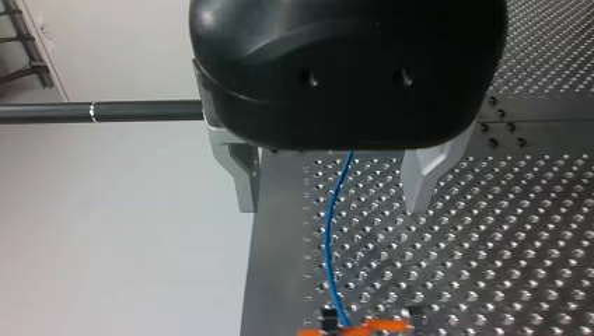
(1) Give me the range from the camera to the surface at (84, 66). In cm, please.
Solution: 173.4 centimeters
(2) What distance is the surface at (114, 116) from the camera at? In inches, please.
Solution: 24.4 inches
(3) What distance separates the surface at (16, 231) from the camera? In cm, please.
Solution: 127.4 centimeters
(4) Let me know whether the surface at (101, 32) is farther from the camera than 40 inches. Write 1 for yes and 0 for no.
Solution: 1
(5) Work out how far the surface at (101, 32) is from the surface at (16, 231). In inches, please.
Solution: 32.2 inches
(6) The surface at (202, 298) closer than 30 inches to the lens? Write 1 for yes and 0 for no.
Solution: 0
